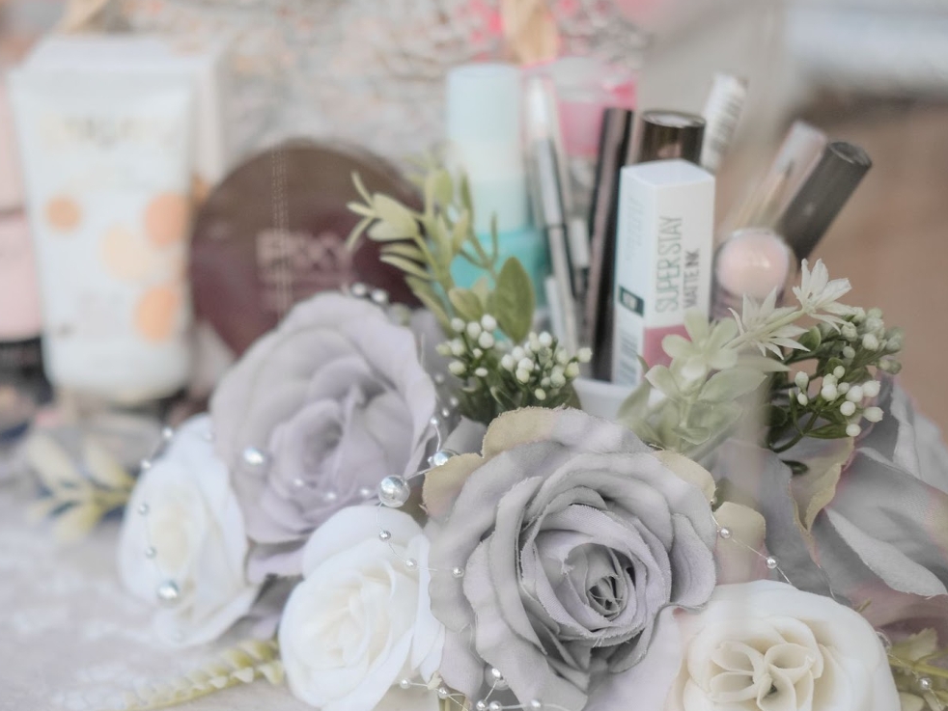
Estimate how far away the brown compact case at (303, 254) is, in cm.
46.8
